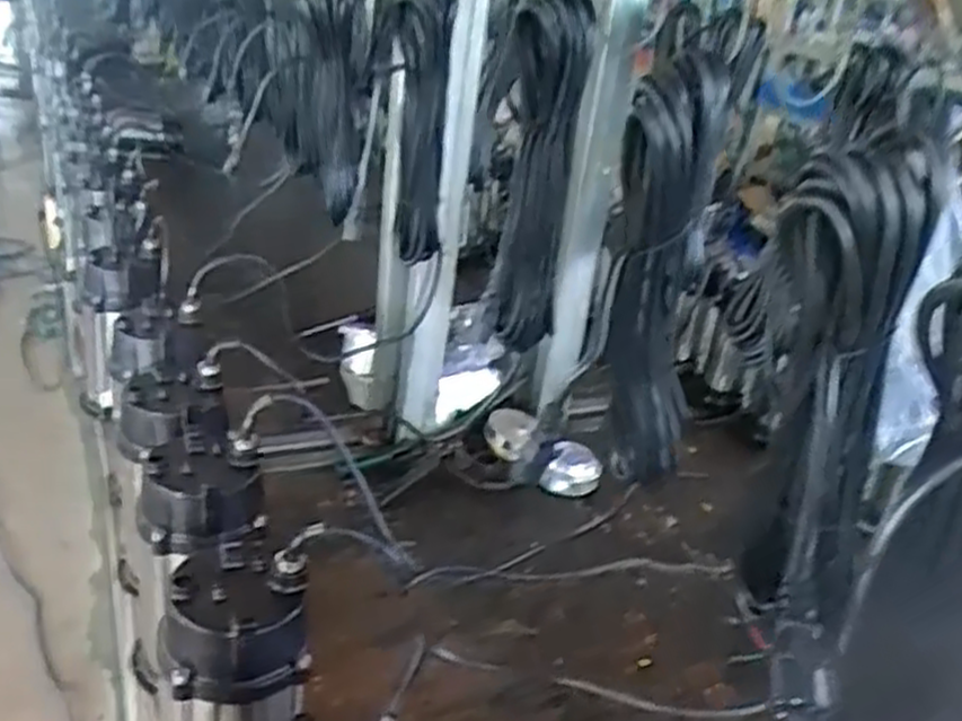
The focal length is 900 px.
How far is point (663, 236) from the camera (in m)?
0.680
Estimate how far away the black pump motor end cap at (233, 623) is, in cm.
72.0
